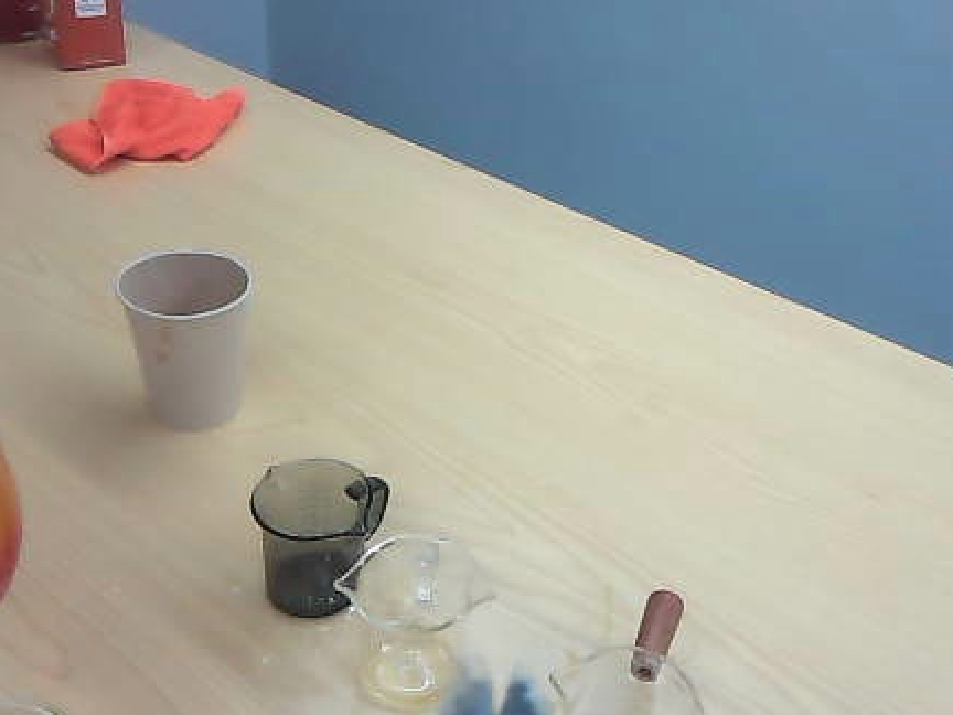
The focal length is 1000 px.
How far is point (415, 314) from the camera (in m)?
0.771
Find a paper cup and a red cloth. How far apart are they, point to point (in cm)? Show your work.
Paper cup: pixel (186, 296), depth ~ 63.7 cm
Red cloth: pixel (146, 120), depth ~ 93.9 cm
Offset in the image plane ~ 23.1 cm
Depth offset = 93.9 - 63.7 = 30.2 cm
Straight-line distance = sqrt(offset in the image plane**2 + depth offset**2) = sqrt(23.1**2 + 30.2**2) = 38.0 cm
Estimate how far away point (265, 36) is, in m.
2.315
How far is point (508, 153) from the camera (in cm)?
208.5
